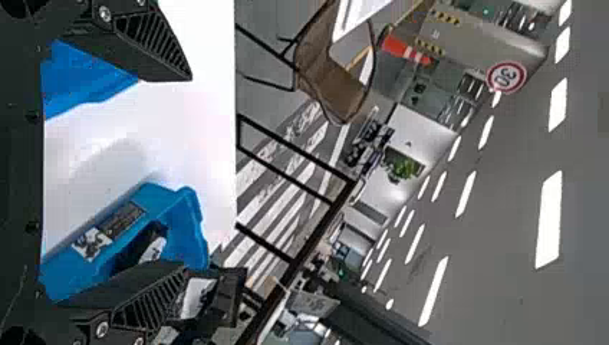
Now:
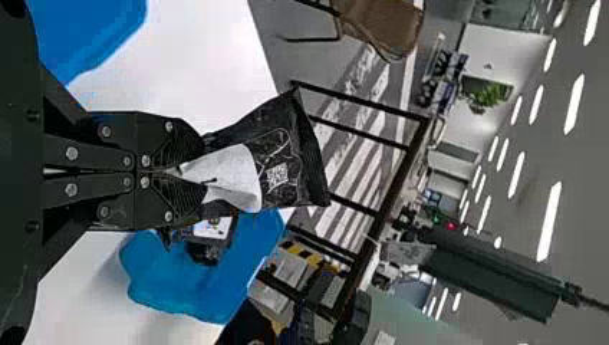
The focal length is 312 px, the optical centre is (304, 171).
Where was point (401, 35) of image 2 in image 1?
[346, 103]
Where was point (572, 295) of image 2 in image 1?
out of view
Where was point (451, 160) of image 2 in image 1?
[364, 219]
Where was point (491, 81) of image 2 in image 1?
[409, 157]
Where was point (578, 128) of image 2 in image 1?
[465, 215]
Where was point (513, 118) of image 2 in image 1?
[420, 193]
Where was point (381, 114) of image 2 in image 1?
[311, 164]
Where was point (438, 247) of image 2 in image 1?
[342, 304]
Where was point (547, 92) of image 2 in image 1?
[449, 178]
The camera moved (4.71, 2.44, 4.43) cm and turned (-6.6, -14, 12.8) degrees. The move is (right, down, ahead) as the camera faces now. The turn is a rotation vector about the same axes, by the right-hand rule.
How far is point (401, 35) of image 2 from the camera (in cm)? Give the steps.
Same point in image 1: (346, 103)
Lens distortion: small
With the camera's turn undone = (346, 103) rotated by (6.6, 14, -12.8) degrees = (408, 41)
Parallax in x = 408 - 401 = 7 px, too small to triangulate
Estimated depth: about 167.3 cm
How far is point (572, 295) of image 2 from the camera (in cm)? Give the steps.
Same point in image 1: out of view, so can't triangulate
Estimated depth: about 156.0 cm
